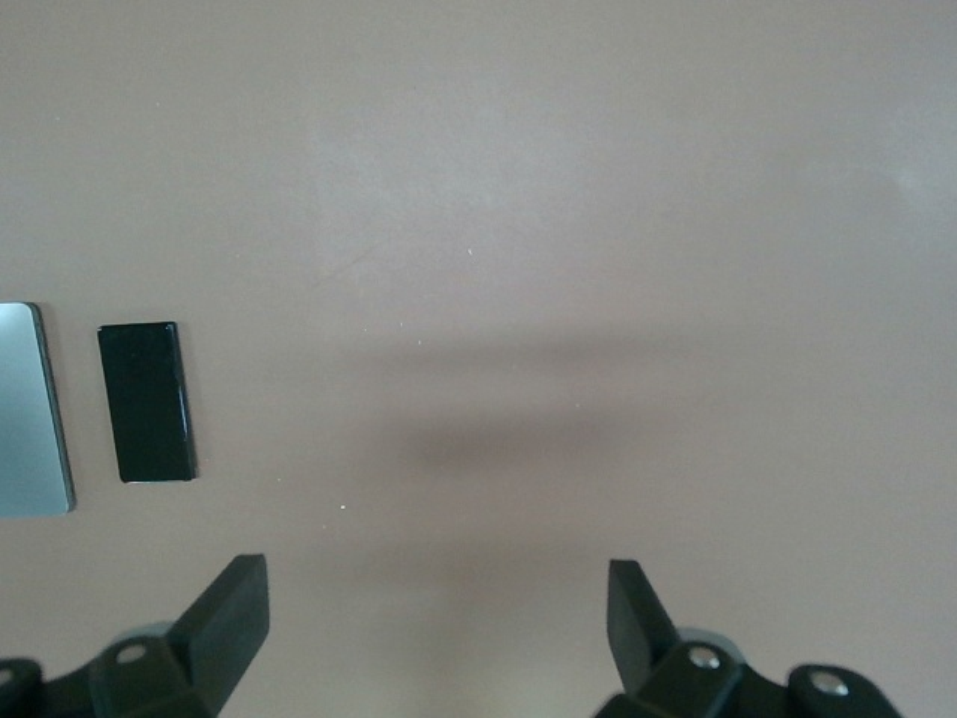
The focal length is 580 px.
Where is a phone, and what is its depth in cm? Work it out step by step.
Pixel: (141, 358)
Opposite edges: (136, 324), (159, 481)
Apparent span = √((159 − 136)² + (481 − 324)²) = 159 px
Actual span ≈ 15.5 cm
Depth = focal length × actual span / apparent span = 580 × 15.5 / 159 = 56.5 cm
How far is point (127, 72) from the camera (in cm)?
50.1
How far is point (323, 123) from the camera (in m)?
0.512
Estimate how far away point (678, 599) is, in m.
0.598
